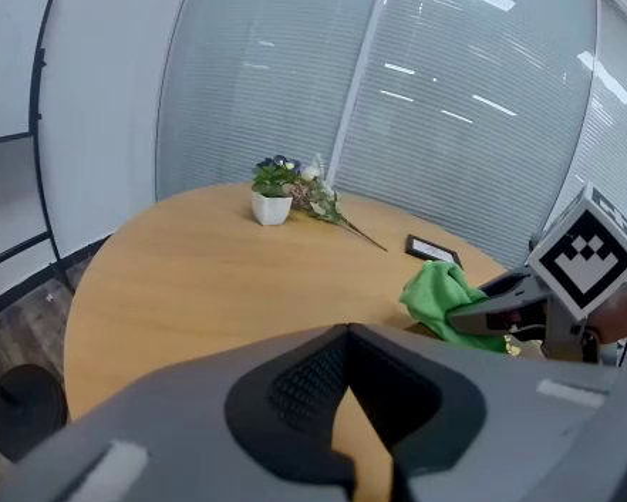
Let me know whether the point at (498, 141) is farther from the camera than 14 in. yep
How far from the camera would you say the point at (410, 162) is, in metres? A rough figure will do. 0.77 m
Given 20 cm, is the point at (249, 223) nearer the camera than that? nope
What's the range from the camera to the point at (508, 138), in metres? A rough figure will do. 0.59 m
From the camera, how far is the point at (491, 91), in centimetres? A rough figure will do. 54 cm
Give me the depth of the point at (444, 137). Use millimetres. 686 mm
